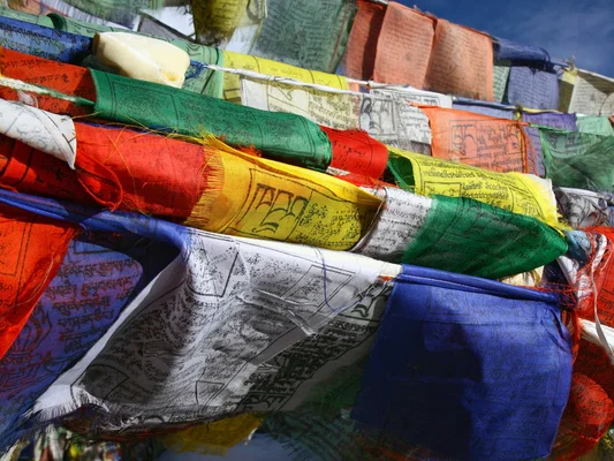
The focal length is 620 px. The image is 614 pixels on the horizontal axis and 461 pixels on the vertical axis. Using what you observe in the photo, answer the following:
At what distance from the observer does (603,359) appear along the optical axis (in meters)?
1.09

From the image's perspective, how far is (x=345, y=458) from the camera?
1140 millimetres

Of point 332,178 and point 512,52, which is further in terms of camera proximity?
point 512,52

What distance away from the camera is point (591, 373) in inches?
43.1

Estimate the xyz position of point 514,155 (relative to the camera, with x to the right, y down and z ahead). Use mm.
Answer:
(466, -170, 1392)

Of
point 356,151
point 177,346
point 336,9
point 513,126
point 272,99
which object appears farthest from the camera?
point 336,9

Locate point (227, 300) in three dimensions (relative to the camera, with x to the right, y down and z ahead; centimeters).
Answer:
(-10, 9, 78)

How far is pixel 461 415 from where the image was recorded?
0.96m

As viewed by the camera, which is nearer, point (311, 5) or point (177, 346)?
point (177, 346)

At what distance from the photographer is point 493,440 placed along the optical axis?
99cm

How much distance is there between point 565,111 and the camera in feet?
7.01

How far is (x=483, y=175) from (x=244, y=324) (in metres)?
0.48

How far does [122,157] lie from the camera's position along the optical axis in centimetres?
67

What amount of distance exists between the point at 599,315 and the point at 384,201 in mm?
496

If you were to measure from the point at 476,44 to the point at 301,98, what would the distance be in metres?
0.90

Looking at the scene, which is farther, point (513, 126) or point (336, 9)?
point (336, 9)

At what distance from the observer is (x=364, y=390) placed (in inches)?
37.7

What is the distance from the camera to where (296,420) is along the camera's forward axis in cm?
114

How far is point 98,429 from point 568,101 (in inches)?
72.6

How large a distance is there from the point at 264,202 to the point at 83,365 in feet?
1.03

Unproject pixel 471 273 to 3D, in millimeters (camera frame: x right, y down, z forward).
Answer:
(264, 69, 993)

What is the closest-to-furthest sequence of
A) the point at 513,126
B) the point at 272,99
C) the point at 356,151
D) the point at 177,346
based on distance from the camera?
the point at 177,346 → the point at 356,151 → the point at 272,99 → the point at 513,126

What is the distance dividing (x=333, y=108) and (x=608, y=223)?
0.60 metres
